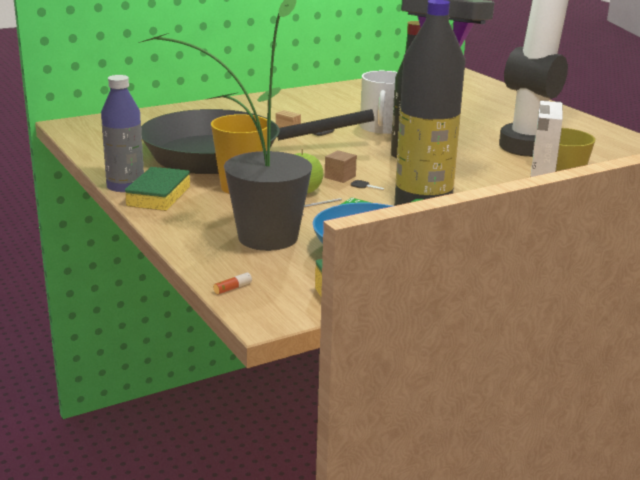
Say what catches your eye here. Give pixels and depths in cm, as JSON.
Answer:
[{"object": "bottle", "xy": [430, 110], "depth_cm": 130.9}, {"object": "sponge", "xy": [157, 188], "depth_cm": 139.1}]

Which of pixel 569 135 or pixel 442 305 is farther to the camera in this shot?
pixel 569 135

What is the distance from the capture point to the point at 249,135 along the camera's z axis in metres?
1.40

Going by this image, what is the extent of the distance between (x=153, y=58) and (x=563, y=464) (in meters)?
1.13

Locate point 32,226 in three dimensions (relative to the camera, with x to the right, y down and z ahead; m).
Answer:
(-0.909, -0.043, 2.939)

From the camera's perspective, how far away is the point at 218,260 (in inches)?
48.82

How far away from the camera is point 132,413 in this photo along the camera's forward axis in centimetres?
205.6

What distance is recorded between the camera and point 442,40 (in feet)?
4.21

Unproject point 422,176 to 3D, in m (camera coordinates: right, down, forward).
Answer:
(0.149, -0.092, 1.352)

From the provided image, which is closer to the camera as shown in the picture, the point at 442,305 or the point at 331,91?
the point at 442,305

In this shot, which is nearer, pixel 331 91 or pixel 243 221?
pixel 243 221

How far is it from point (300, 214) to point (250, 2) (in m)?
0.76

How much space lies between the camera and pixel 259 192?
121.9 cm

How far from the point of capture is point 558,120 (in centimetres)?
129.0

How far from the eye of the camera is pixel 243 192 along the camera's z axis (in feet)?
4.03

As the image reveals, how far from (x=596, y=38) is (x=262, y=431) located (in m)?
4.33

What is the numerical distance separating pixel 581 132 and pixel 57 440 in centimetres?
123.7

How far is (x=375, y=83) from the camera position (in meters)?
1.71
